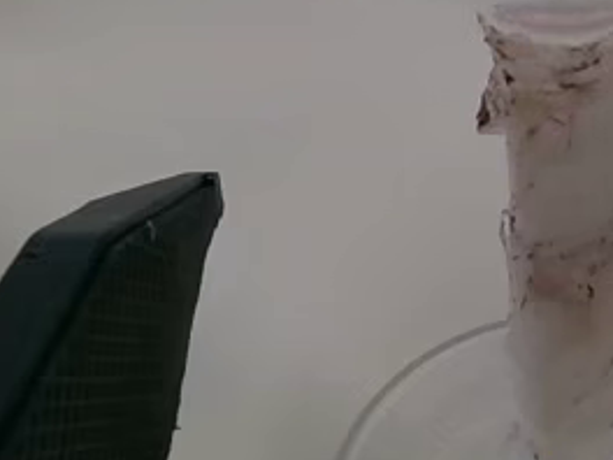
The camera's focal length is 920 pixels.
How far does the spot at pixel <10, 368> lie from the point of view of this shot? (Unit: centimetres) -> It's about 6.6 cm away.
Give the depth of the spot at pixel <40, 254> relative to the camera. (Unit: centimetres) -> Looks like 7.8 cm.
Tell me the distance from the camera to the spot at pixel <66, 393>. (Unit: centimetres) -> Estimated at 6.8 cm.
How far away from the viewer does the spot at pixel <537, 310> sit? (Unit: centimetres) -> It's roughly 10.9 cm from the lens.
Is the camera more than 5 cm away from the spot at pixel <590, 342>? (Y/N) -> Y.
